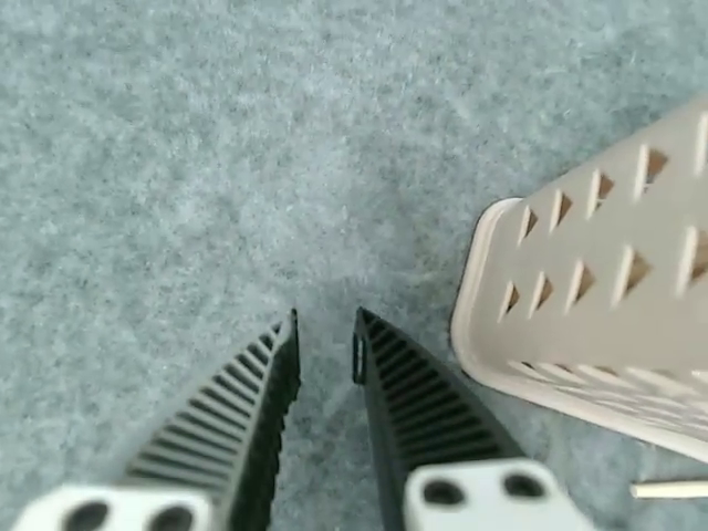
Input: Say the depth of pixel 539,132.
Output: It's roughly 18.3 cm from the lens.
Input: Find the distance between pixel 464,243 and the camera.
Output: Roughly 17.0 cm from the viewpoint.
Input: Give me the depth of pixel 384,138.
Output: Estimated at 17.1 cm.
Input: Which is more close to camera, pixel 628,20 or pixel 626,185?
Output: pixel 626,185
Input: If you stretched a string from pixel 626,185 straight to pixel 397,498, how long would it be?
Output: They're about 8.1 cm apart.
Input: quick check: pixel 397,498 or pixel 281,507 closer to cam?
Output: Pixel 397,498 is closest.
